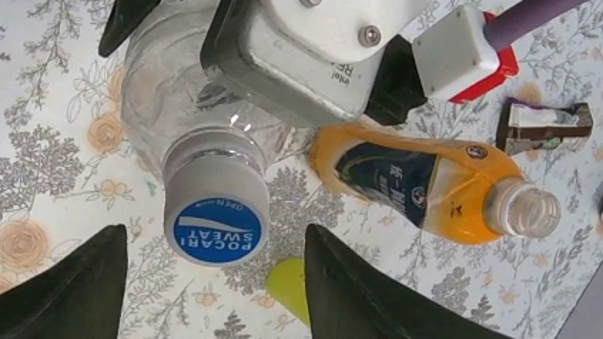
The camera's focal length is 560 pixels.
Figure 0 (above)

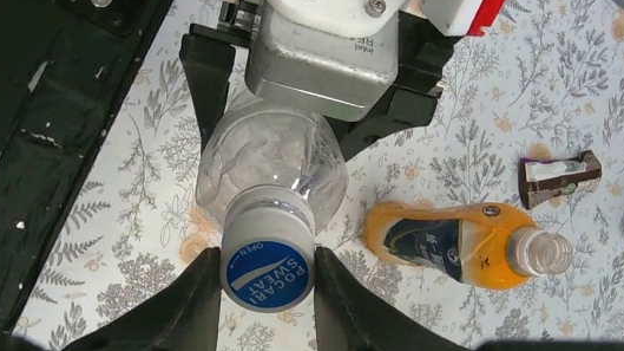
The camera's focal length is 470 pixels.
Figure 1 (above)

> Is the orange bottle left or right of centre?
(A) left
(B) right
(B)
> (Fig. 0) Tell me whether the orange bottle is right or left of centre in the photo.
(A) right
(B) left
(A)
